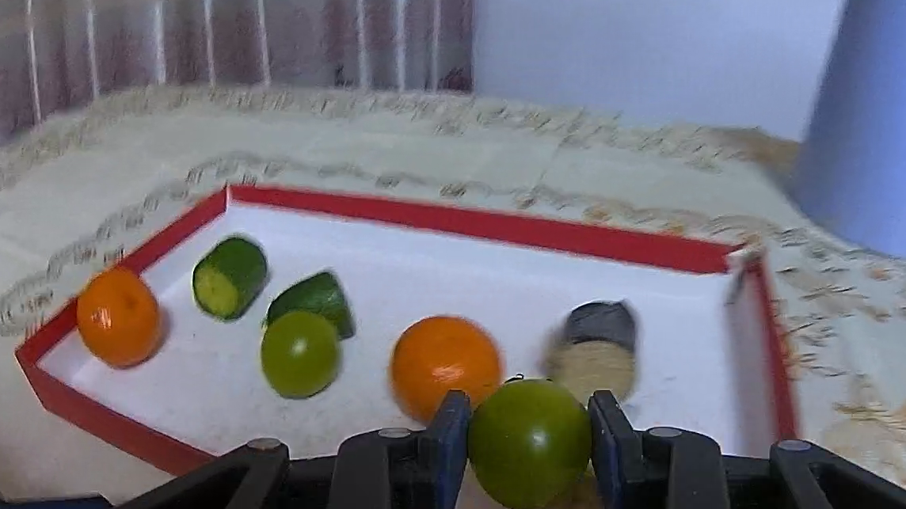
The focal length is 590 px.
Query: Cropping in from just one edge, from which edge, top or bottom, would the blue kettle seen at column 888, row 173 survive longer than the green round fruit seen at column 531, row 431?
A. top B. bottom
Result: B.
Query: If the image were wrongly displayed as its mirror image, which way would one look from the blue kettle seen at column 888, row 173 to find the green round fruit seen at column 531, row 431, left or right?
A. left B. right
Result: B.
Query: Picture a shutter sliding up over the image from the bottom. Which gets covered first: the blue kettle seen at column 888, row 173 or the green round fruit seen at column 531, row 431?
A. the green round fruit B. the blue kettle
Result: A.
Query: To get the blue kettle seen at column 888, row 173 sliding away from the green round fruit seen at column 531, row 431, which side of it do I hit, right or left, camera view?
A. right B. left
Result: B.
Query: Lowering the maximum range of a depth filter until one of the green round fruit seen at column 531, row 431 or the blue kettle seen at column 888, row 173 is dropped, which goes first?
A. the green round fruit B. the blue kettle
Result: B.
